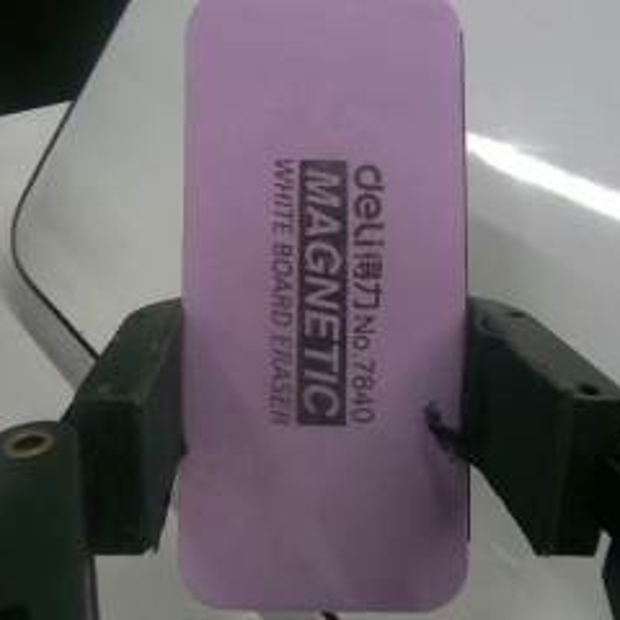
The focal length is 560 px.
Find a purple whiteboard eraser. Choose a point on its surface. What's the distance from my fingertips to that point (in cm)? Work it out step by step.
Where the fingertips would meet: at (317, 342), depth ≈ 11.2 cm
Purple whiteboard eraser: at (324, 486), depth ≈ 9.1 cm
Ahead = object depth − fingertip depth = 9.1 − 11.2 = -2.1 cm
Right of the fingertips ≈ -0.1 cm
Down from the fingertips ≈ 2.2 cm
Distance = √(ahead² + right² + down²) = √((-2.1)² + (-0.1)² + 2.2²) = 3.0 cm
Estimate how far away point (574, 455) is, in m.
0.066
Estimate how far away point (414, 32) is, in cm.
8.7
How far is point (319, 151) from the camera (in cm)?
8.7
